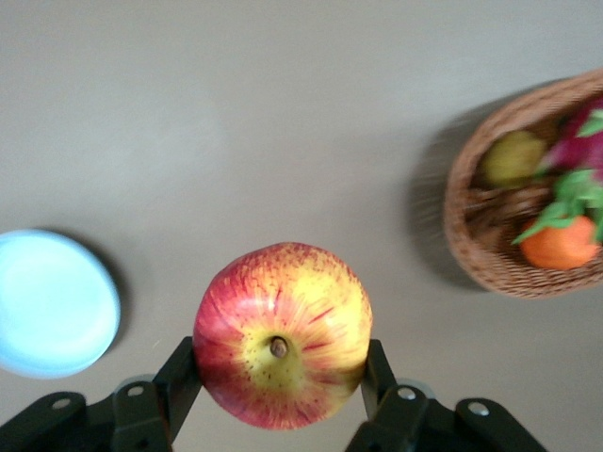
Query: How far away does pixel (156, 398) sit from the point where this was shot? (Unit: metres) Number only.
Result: 0.108
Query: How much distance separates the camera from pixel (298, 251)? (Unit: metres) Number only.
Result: 0.141
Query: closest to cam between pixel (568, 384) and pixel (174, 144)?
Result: pixel (174, 144)
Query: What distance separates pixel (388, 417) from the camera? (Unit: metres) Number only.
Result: 0.098
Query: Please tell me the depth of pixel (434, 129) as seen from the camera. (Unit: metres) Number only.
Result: 0.452
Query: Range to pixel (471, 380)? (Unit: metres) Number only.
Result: 0.537
